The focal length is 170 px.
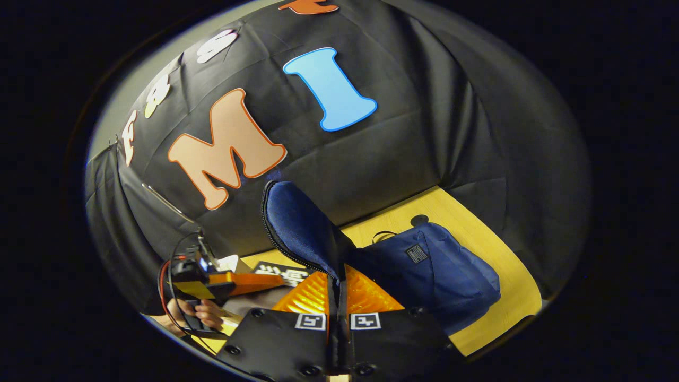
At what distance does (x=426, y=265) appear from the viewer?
289 millimetres

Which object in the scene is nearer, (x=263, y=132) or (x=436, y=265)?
(x=436, y=265)

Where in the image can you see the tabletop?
(504,302)

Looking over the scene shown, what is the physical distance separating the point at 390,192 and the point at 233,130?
499mm

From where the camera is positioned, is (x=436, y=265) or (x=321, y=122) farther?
(x=321, y=122)

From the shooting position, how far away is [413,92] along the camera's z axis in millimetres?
338

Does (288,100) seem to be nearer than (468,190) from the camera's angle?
Yes

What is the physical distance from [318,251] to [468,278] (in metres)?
0.301

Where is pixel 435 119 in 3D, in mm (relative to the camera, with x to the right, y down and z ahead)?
(265, -240, 372)

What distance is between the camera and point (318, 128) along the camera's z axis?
15.18 inches

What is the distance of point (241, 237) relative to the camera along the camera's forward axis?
1.858ft

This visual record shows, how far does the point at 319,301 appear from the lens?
0.084m

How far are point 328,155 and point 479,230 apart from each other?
0.439m

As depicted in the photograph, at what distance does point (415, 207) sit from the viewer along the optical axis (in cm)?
47.8

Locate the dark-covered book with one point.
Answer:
(281, 273)

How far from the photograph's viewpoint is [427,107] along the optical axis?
35.7cm

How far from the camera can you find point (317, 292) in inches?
3.68

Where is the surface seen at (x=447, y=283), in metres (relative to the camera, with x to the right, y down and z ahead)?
(0.204, 0.188, 0.231)

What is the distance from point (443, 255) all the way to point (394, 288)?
0.124 metres
